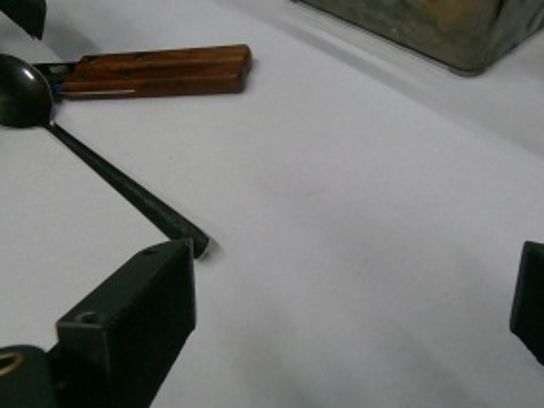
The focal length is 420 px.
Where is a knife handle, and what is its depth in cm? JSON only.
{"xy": [192, 71], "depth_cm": 21.3}
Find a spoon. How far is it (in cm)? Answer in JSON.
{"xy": [6, 92], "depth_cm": 20.9}
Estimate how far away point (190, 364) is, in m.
0.129
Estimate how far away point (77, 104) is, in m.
0.222
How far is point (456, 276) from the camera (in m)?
0.140
